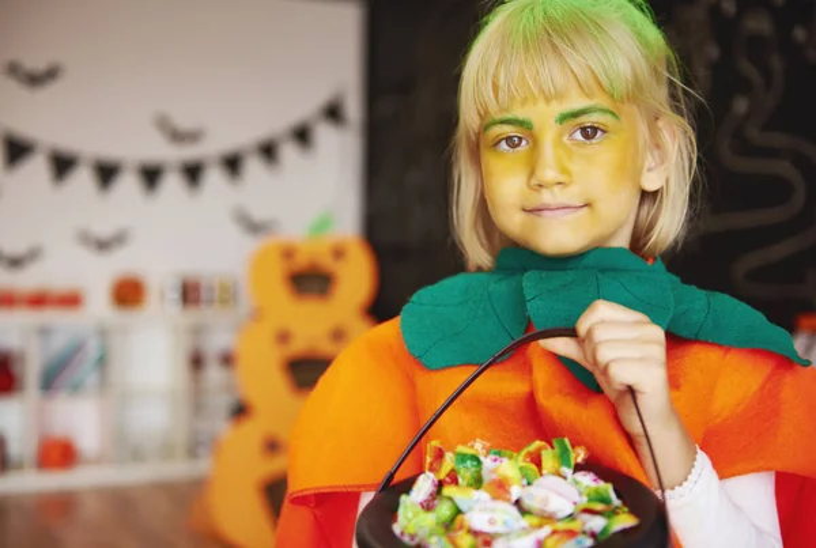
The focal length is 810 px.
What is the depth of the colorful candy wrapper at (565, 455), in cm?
62.1
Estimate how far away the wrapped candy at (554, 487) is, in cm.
57.0
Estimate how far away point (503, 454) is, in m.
0.639
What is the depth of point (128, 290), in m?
4.164
